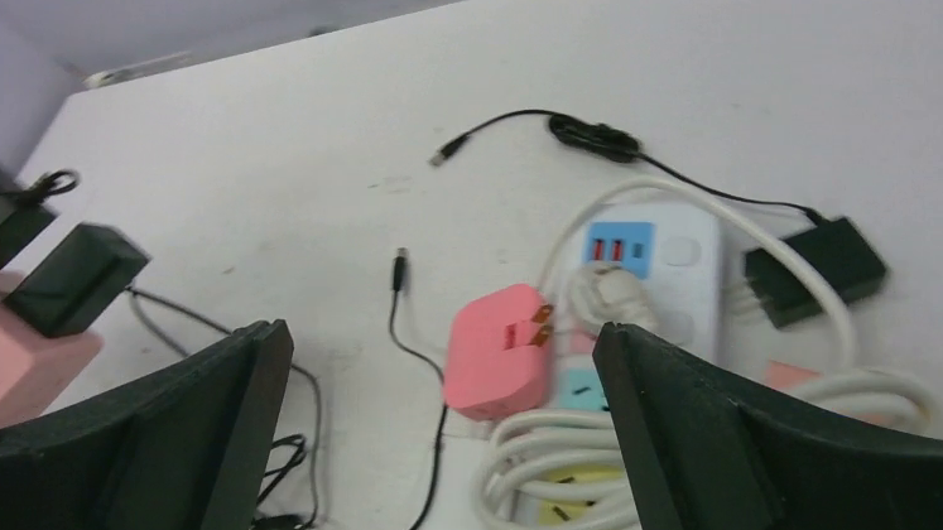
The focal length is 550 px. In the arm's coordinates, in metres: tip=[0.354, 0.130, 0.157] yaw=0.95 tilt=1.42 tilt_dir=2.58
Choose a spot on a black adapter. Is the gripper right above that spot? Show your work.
Black adapter: pixel (831, 244)
Spot straight below the gripper: (549, 431)
Gap right in the picture ≈ 0.137 m
Gap up in the picture ≈ 0.077 m
Picture right, in the arm's axes = (cos(yaw), sin(yaw)) = (cos(0.95), sin(0.95)) = (0.582, 0.813)
Picture up, in the arm's axes = (-sin(yaw), cos(yaw)) = (-0.813, 0.582)
Move = gap right × picture right + gap up × picture up = 0.137 × (0.582, 0.813) + 0.077 × (-0.813, 0.582) = (0.017, 0.156) m
Goal = tip + move = (0.354, 0.130) + (0.017, 0.156) = (0.371, 0.286) m
Distance to move = √(0.017² + 0.156²) = 0.157 m
Lined up (within 0.02 m)? 0.157 ≥ 0.02, so no
